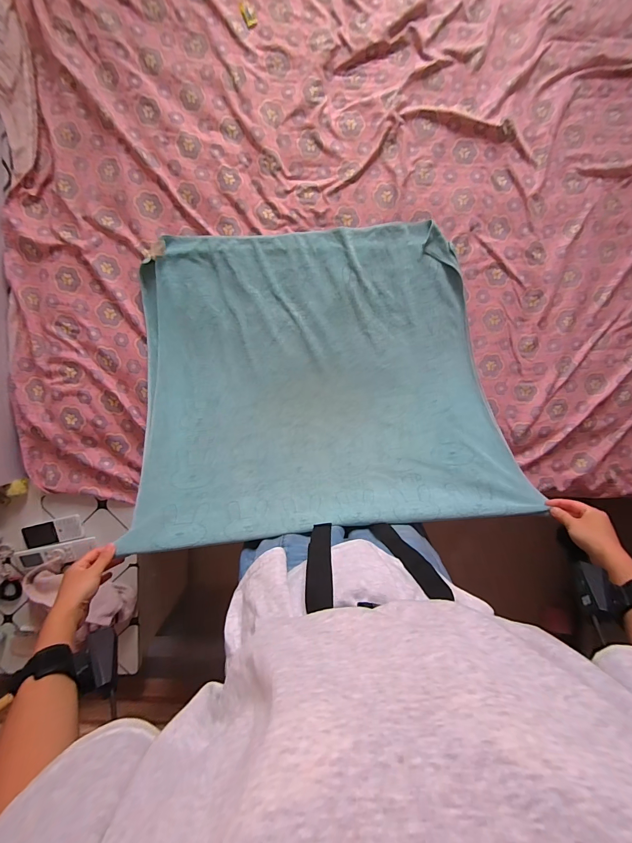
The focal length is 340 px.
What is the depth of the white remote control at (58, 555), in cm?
79.1
